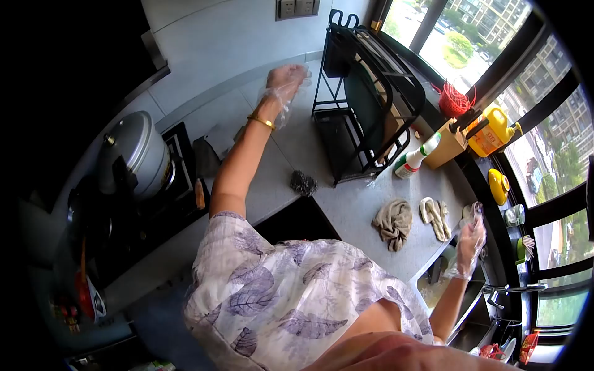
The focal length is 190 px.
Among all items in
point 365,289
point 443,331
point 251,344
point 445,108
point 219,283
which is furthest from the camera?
point 445,108

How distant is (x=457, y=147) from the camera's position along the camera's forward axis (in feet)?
1.57

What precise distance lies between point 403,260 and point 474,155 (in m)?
0.53

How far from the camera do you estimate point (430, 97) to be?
0.60 m

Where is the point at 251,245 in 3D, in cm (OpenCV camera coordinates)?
(-7.9, 6.4, 24.6)

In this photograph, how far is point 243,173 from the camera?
336mm

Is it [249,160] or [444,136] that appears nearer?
[249,160]

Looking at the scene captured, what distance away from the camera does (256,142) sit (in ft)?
1.07

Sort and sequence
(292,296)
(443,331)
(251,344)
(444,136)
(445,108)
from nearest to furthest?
(251,344) → (292,296) → (443,331) → (444,136) → (445,108)

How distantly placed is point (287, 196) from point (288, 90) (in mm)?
342

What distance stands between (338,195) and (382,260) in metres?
0.26

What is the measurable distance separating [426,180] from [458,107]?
342 millimetres

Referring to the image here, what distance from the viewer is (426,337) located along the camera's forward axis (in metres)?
0.21

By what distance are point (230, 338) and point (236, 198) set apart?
25.9 centimetres

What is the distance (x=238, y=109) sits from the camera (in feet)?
2.31

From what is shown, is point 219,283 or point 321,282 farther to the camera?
point 321,282

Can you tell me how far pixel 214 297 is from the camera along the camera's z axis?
0.435 feet

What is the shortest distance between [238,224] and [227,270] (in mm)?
100

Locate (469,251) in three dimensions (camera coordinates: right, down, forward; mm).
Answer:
(357, 118, 303)

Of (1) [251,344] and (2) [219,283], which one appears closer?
(1) [251,344]

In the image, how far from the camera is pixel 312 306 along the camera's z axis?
0.17m

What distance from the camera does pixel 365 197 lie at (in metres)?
0.62

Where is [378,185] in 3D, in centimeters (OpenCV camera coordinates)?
(23.8, -4.7, 63.5)
